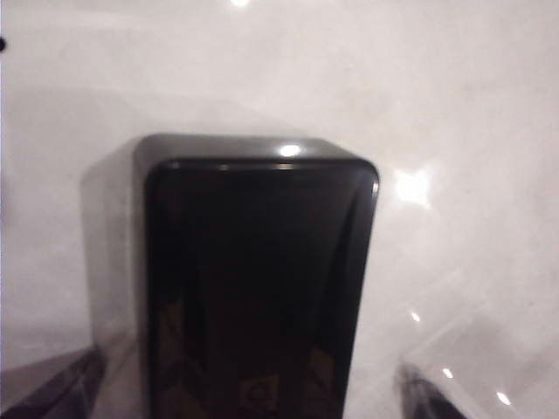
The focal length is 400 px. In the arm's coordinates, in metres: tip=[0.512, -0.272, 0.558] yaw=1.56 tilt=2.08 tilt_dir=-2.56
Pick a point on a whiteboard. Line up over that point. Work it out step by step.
Whiteboard: pixel (453, 105)
Spot straight below the gripper: (248, 369)
Gap right in the picture ≈ -0.013 m, after correcting for the viewing angle (in raw pixels, the point is right of the landing spot)
Gap up in the picture ≈ 0.006 m
Picture right, in the arm's axes = (cos(yaw), sin(yaw)) = (cos(1.56), sin(1.56)) = (0.011, 1.000)
Picture up, in the arm's axes = (-sin(yaw), cos(yaw)) = (-1.000, 0.011)
Move = gap right × picture right + gap up × picture up = -0.013 × (0.011, 1.000) + 0.006 × (-1.000, 0.011) = (-0.006, -0.013) m
Goal = tip + move = (0.512, -0.272) + (-0.006, -0.013) = (0.506, -0.285) m
Length of the move = √((-0.006)² + (-0.013)²) = 0.014 m
Lined up already (within 0.02 m)? 0.014 < 0.02, so yes
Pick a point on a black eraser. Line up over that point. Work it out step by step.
Black eraser: pixel (259, 280)
Spot straight below the gripper: (248, 369)
Gap right in the picture ≈ -0.013 m, after correcting for the viewing angle (in raw pixels, the point is right of the landing spot)
Gap up in the picture ≈ -0.012 m, after correcting for the viewing angle (in raw pixels, the point is above the landing spot)
Picture right, in the arm's axes = (cos(yaw), sin(yaw)) = (cos(1.56), sin(1.56)) = (0.011, 1.000)
Picture up, in the arm's axes = (-sin(yaw), cos(yaw)) = (-1.000, 0.011)
Move = gap right × picture right + gap up × picture up = -0.013 × (0.011, 1.000) + (-0.012) × (-1.000, 0.011) = (0.012, -0.013) m
Goal = tip + move = (0.512, -0.272) + (0.012, -0.013) = (0.524, -0.285) m
Length of the move = √(0.012² + (-0.013)²) = 0.018 m
Lined up already (within 0.02 m)? 0.018 < 0.02, so yes
